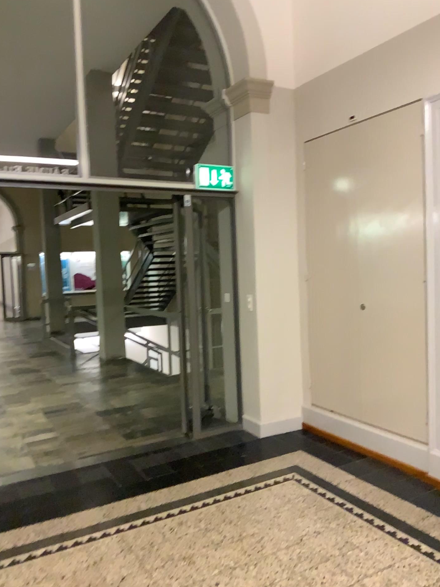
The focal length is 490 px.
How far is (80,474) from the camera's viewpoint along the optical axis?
3.60 m

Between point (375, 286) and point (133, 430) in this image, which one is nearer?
point (375, 286)

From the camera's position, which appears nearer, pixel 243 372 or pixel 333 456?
pixel 333 456

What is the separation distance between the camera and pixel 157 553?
258 cm

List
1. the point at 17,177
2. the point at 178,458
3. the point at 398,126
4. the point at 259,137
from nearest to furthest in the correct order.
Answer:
the point at 398,126 < the point at 17,177 < the point at 178,458 < the point at 259,137

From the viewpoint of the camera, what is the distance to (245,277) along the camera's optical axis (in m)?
4.26

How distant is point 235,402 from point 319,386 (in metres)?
0.85

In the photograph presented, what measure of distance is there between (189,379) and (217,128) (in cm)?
231

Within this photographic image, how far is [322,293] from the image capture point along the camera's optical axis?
164 inches

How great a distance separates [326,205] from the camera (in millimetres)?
4028

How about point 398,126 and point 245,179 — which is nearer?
point 398,126

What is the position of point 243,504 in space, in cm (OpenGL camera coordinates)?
(14, -131, -307)

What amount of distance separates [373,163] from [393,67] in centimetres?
64

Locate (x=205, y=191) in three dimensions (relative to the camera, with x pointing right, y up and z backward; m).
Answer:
(-0.12, 0.87, -4.20)

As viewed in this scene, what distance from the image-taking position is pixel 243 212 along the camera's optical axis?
423 centimetres

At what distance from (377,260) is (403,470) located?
1.47 meters

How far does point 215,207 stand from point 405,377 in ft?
7.53

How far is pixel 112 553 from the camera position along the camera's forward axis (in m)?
2.59

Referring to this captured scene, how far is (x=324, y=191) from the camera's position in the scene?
404cm

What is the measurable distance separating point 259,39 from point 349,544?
3.81 metres

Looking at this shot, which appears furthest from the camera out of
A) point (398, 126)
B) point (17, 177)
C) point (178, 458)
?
point (178, 458)

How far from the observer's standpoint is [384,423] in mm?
3616

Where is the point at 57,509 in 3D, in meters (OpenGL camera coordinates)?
(-1.01, -1.34, -3.09)
